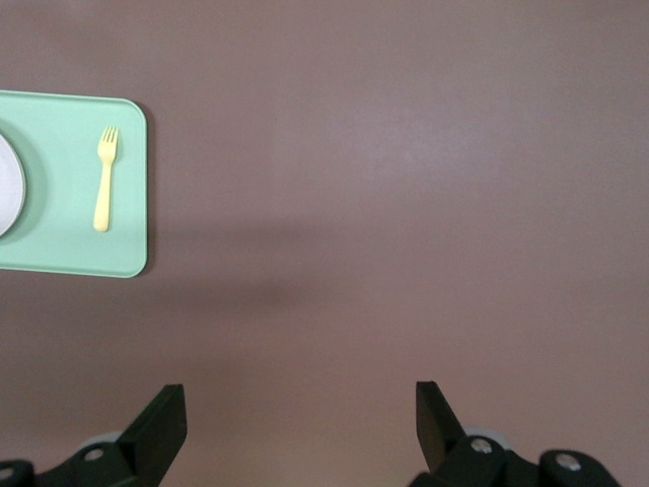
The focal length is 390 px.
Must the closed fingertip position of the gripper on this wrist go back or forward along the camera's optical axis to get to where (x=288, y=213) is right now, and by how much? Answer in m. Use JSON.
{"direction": "forward", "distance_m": 0.425}

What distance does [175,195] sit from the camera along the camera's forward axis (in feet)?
1.933

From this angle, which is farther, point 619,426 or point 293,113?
point 619,426

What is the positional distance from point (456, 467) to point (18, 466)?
4.30 inches

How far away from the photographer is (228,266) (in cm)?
60.5

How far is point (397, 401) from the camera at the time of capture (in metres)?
0.633

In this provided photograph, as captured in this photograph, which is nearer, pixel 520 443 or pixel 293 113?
pixel 293 113

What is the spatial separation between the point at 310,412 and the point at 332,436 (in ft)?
0.184

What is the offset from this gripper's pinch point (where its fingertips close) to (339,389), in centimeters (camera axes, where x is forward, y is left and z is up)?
(46.9, -3.1, -17.3)

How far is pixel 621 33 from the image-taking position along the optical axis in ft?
1.754

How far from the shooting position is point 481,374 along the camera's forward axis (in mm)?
621

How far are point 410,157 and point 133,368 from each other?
55.2 centimetres

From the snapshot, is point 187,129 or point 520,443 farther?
point 520,443

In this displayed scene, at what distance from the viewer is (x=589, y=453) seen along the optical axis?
0.638m

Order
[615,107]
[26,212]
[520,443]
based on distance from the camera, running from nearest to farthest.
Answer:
1. [615,107]
2. [26,212]
3. [520,443]

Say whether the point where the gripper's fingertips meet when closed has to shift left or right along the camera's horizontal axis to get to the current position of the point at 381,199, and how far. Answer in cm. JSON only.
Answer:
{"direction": "right", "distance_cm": 9.2}

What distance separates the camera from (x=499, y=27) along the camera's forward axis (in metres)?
0.538

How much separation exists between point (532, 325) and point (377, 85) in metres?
0.432

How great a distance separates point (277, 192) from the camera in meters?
0.585

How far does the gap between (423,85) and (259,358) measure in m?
0.482

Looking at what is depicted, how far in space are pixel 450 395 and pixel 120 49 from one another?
724mm

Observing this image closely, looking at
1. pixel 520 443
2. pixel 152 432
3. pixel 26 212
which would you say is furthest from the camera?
pixel 520 443

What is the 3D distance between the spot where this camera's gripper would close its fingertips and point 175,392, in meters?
0.049

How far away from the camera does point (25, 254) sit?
606 millimetres

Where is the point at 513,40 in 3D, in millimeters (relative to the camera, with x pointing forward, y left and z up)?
(540, -259, 285)

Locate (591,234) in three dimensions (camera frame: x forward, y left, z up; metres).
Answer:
(0.581, -0.395, 0.015)

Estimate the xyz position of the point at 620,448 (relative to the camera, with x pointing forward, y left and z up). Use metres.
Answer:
(0.635, -0.478, -0.332)
